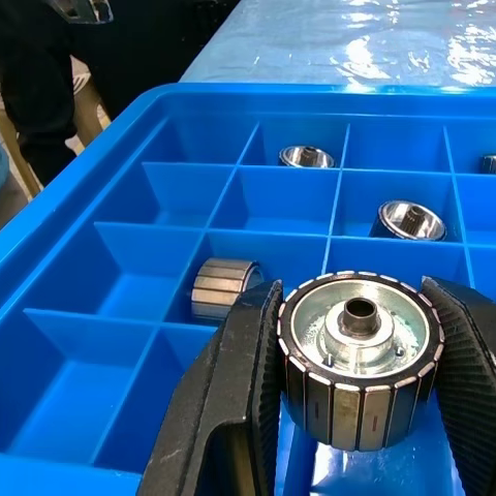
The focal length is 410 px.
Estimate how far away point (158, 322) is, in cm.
14.3
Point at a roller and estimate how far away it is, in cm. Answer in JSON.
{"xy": [360, 358], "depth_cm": 7.4}
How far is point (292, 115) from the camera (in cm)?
23.6
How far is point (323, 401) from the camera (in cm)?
7.2
